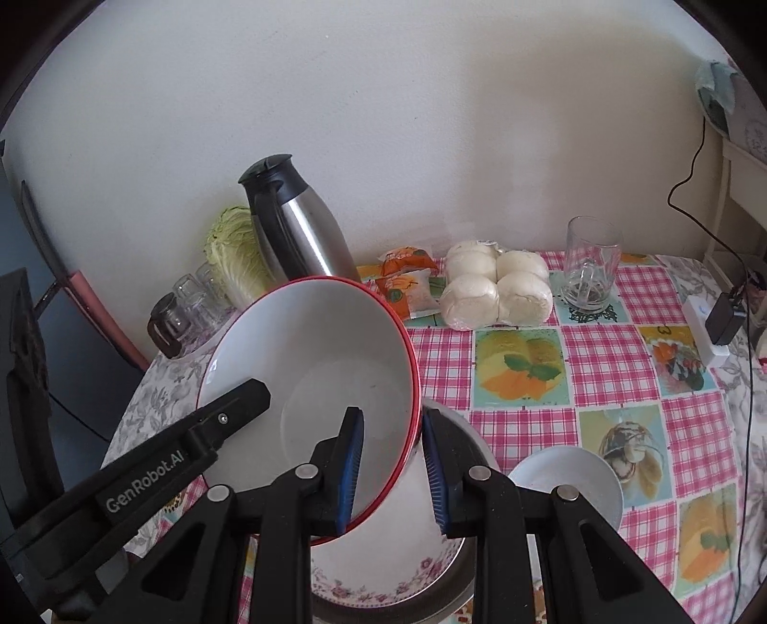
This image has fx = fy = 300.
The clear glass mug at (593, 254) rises 112mm from the table.
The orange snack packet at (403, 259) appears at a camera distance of 471mm.
